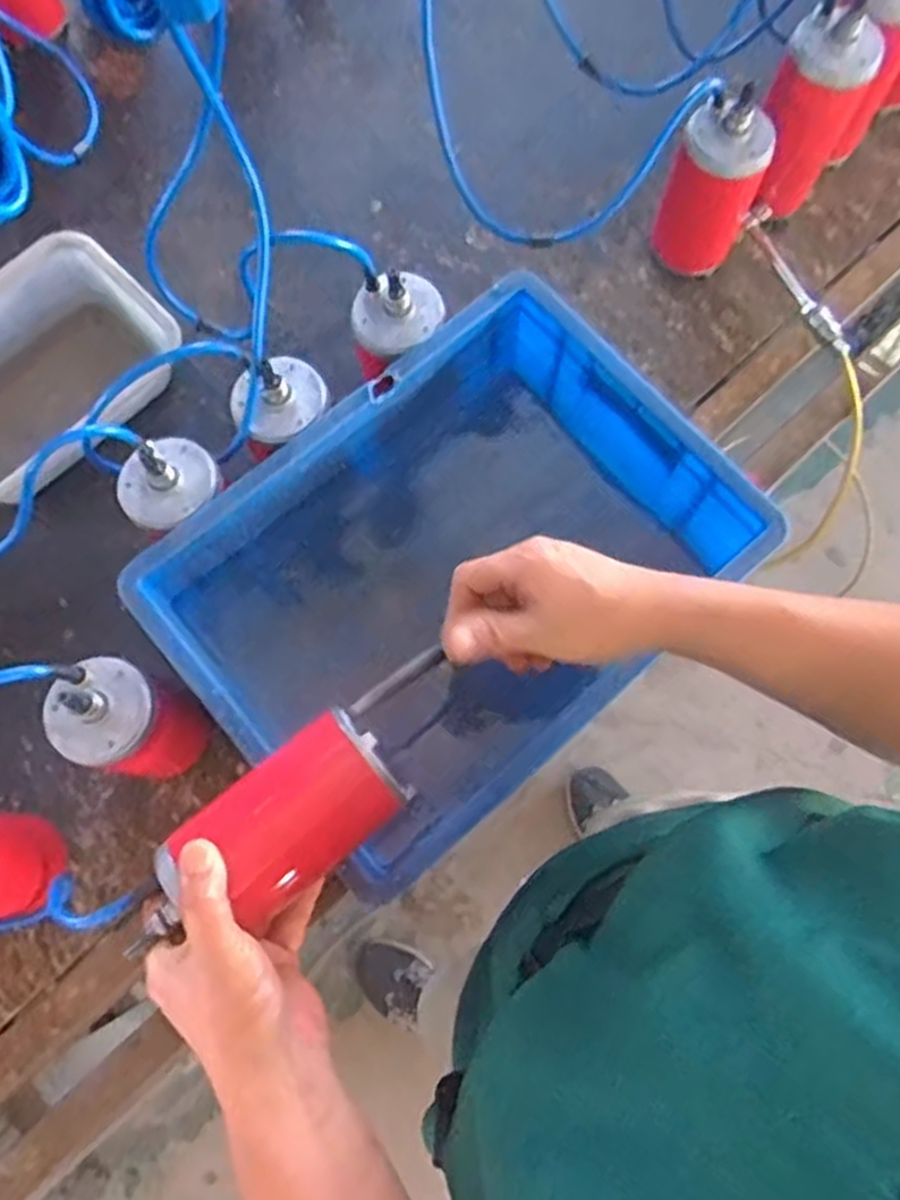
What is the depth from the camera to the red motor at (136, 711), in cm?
61.9
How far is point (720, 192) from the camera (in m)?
0.706
